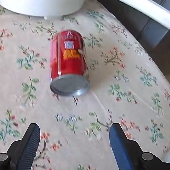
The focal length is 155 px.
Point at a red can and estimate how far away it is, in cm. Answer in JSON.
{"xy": [69, 63], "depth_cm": 18.4}
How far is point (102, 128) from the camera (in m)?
0.204
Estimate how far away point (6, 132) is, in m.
0.167
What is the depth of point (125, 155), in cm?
7.8
